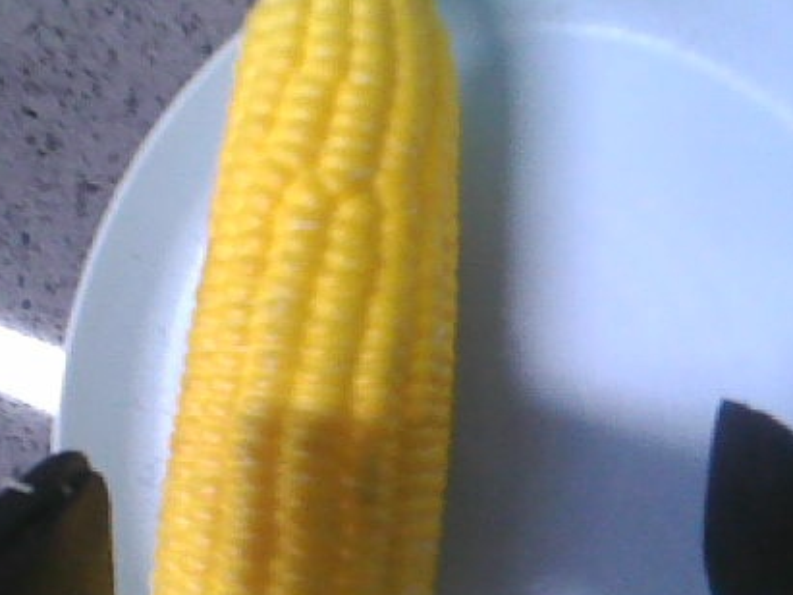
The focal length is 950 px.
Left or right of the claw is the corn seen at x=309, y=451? Left!
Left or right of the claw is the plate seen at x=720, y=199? Right!
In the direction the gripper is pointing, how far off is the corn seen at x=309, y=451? 3 cm forward.
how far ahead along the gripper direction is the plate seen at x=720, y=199 Roughly 6 cm.
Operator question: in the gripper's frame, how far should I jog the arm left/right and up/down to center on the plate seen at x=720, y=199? 5 cm right, 2 cm up.
